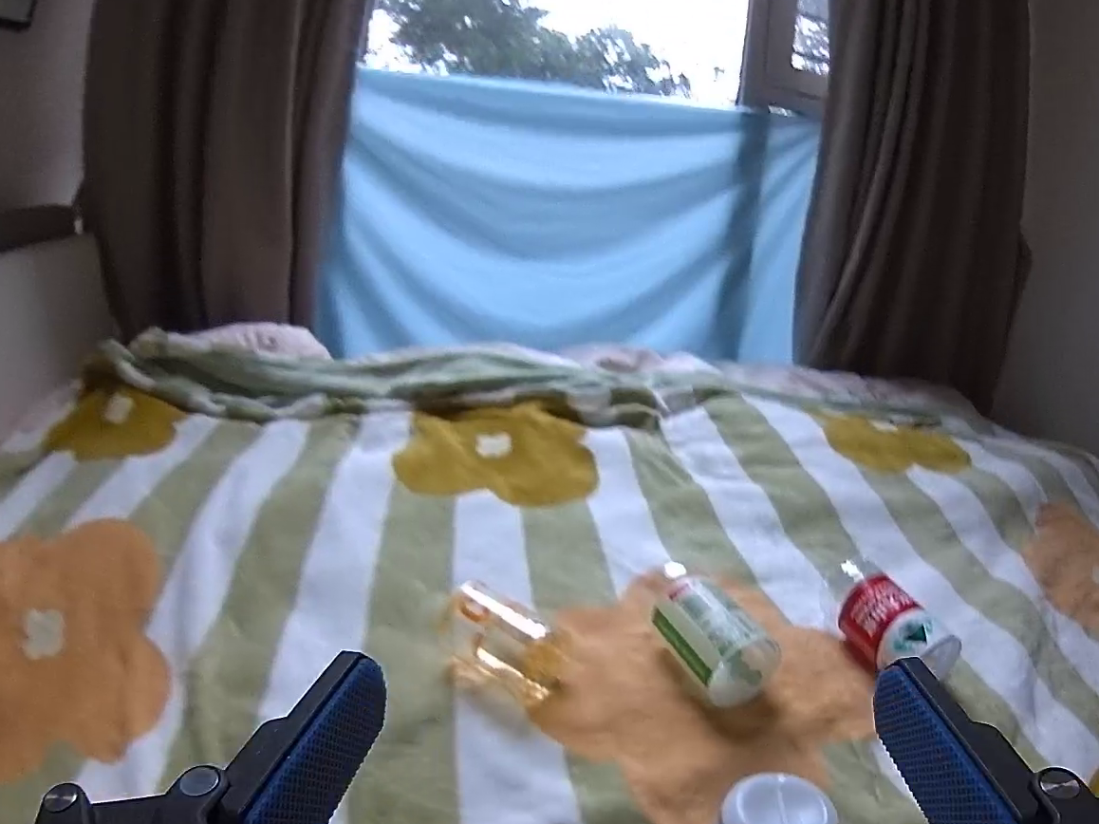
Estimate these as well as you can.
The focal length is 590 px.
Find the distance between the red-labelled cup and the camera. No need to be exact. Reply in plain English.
The distance from the camera to the red-labelled cup is 16 inches.
